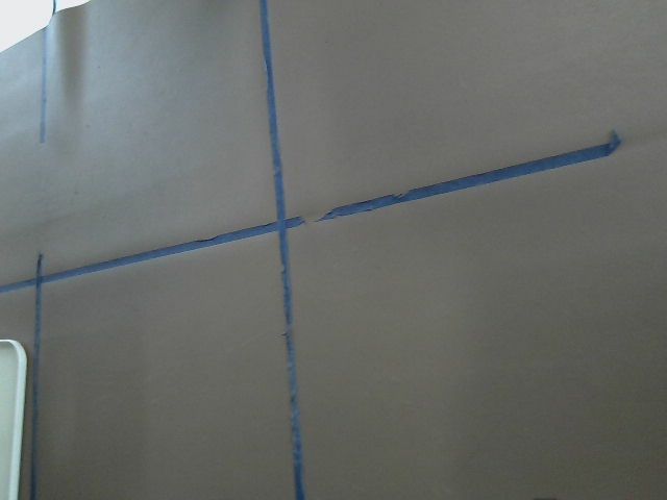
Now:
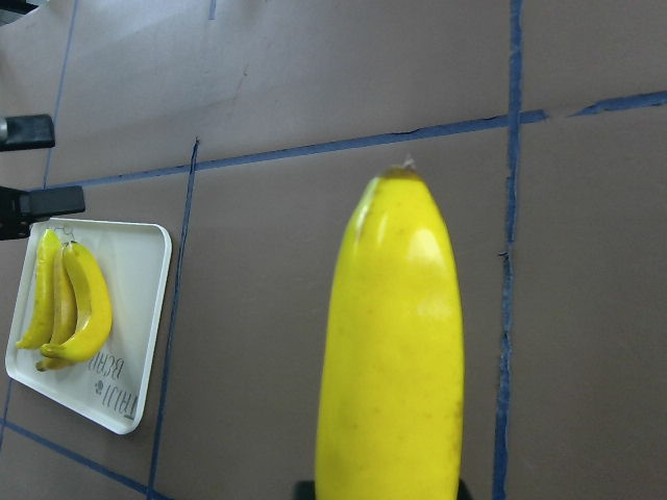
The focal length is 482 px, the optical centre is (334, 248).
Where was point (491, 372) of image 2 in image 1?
[288, 431]
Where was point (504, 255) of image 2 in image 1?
[286, 335]
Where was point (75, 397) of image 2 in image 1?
out of view
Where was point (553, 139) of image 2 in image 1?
[308, 239]
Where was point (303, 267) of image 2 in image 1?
[141, 363]
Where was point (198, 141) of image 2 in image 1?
[41, 255]
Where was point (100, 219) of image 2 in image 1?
out of view
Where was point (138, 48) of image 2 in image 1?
out of view
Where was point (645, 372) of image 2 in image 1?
[384, 413]
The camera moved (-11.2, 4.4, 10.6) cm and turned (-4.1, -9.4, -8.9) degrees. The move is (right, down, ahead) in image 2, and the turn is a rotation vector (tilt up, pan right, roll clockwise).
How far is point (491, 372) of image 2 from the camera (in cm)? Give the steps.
Match in image 1: (288, 431)
Lens distortion: small
Without the rotation = (288, 431) rotated by (4.1, 9.4, 8.9) degrees = (343, 389)
Disparity in x = 343 - 491 = -148 px
Pixels from centre = 343 - 334 = 9 px
Depth = (focal length * move right - pixels from centre * move ahead) / disparity = (482 * (-11.2) - 9 * 10.6) / (-148) = (-5398.4 - 95.4) / (-148) = -5493.8 / (-148) = 37.1 cm
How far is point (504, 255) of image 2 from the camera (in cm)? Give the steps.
Match in image 1: (286, 335)
Lens distortion: small
Without the rotation = (286, 335) rotated by (4.1, 9.4, 8.9) degrees = (355, 297)
Disparity in x = 355 - 504 = -149 px
Pixels from centre = 355 - 334 = 21 px
Depth = (focal length * move right - pixels from centre * move ahead) / disparity = (482 * (-11.2) - 21 * 10.6) / (-149) = (-5398.4 - 222.6) / (-149) = -5621 / (-149) = 37.7 cm
